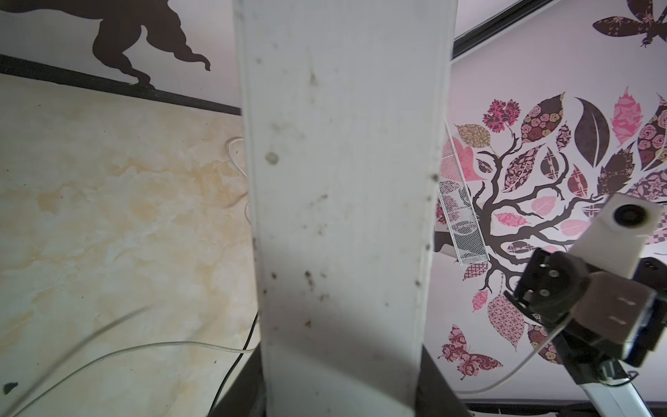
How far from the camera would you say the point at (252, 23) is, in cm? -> 4.6 centimeters
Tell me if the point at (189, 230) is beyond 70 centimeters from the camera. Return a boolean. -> false
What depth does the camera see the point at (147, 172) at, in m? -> 0.292 meters
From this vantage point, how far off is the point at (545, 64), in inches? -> 23.5 inches
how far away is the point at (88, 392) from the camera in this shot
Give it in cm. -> 20.4 centimeters
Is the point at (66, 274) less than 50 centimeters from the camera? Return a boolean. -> true
